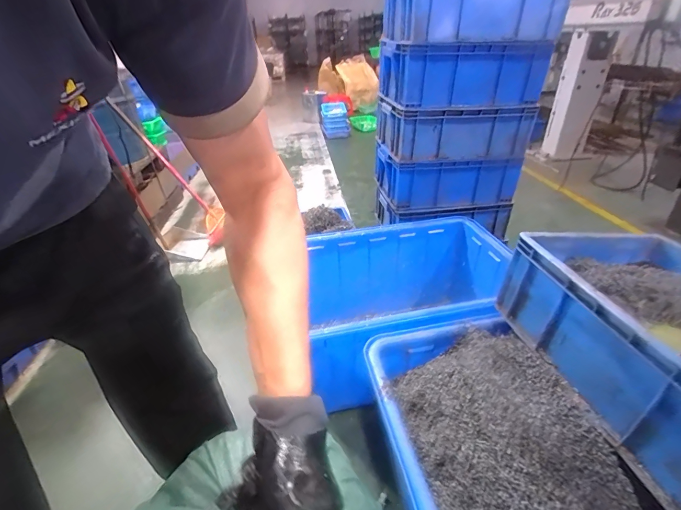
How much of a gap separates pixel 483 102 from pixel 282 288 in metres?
1.075

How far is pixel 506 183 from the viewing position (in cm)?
133.9

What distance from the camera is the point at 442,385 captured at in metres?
0.620

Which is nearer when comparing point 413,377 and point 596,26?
point 413,377

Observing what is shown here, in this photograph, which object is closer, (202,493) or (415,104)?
(202,493)

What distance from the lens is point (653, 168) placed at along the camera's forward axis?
193.5 cm

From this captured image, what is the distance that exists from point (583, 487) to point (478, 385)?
0.175m

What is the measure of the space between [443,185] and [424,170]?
3.76 inches

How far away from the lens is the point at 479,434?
21.26 inches

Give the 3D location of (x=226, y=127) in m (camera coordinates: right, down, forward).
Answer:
(-0.088, -0.098, 0.277)

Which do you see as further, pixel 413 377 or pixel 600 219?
pixel 600 219

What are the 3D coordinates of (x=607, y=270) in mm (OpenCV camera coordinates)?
(467, 27, 629)

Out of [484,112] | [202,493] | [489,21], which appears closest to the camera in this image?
[202,493]

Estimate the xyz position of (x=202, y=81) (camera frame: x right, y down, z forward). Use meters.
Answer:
(-0.095, -0.119, 0.246)

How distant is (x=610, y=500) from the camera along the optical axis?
475mm

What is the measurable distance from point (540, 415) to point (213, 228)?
165.6 centimetres

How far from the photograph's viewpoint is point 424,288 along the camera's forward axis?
1229mm

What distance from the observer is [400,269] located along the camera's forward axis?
1240 millimetres

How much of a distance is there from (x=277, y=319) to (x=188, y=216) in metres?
1.979

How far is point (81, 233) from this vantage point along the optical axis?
19.22 inches

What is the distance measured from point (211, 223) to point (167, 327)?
1372 mm

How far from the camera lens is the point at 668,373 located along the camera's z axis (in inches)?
17.08

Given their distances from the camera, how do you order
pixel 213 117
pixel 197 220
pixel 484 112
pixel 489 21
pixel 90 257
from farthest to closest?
pixel 197 220 → pixel 484 112 → pixel 489 21 → pixel 90 257 → pixel 213 117
